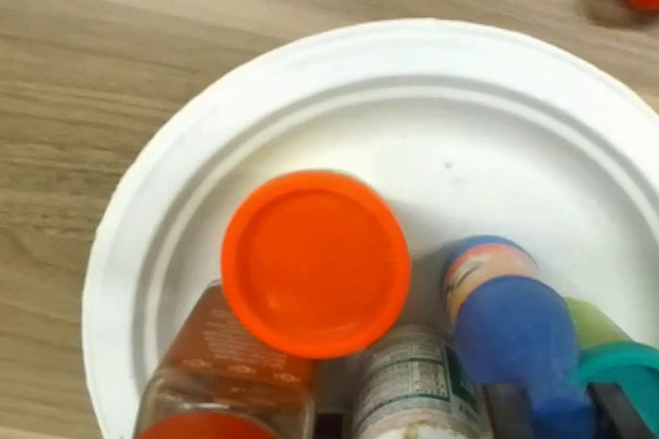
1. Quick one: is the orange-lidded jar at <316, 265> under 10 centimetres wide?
Yes.
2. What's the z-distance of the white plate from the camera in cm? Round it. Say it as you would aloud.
Twenty-two centimetres.
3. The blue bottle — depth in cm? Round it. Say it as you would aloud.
Eighteen centimetres.
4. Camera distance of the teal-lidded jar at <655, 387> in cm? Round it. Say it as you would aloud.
Twenty centimetres.
